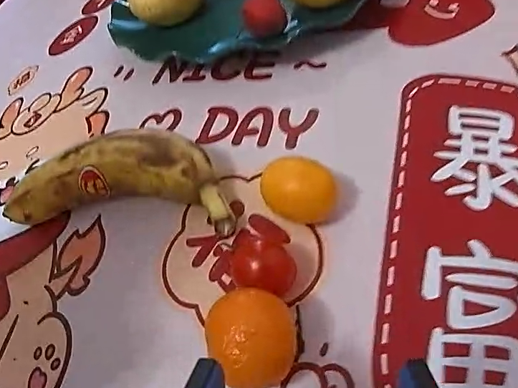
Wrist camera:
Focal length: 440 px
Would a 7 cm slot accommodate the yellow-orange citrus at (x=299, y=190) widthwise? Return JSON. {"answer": true}
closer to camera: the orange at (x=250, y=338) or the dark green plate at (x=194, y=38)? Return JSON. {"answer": "orange"}
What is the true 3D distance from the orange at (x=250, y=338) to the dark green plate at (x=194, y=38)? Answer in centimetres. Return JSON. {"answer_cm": 24.6}
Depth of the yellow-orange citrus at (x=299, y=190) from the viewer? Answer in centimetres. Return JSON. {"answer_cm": 19.0}
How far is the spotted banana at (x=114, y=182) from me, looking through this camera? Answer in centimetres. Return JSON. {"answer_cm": 21.5}
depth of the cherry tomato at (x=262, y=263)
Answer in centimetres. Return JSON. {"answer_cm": 18.0}
